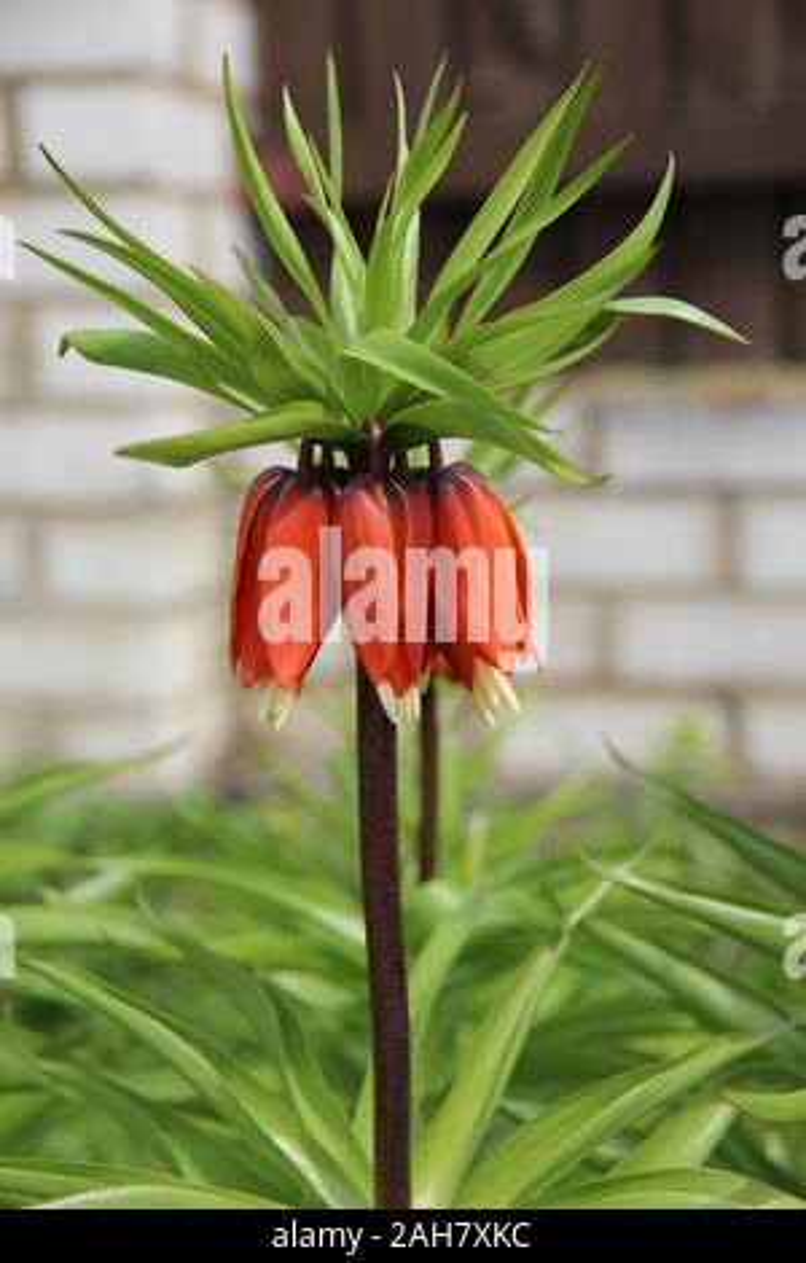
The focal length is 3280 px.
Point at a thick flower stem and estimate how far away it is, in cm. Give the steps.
Location: (385, 941)
Endpoints: (358, 667), (396, 1205)
Size in pixels = √((396 - 358)² + (1205 - 667)²) = 539 px
Actual size ≈ 22.1 cm
Distance = focal length · actual size / size in pixels = 3280 · 22.1 / 539 = 134.5 cm
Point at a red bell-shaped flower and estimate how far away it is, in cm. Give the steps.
Location: (283, 584)
Endpoints: (272, 724), (291, 471)
Size in pixels = √((291 - 272)² + (724 - 471)²) = 254 px
Actual size ≈ 10.0 cm
Distance = focal length · actual size / size in pixels = 3280 · 10.0 / 254 = 129.1 cm
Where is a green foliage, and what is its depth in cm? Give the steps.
Location: (377, 299)
Endpoints: (65, 342), (651, 256)
Size in pixels = √((651 - 65)² + (342 - 256)²) = 592 px
Actual size ≈ 23.9 cm
Distance = focal length · actual size / size in pixels = 3280 · 23.9 / 592 = 132.4 cm
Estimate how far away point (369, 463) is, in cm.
131.6
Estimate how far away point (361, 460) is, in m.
1.320
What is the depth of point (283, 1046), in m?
1.572
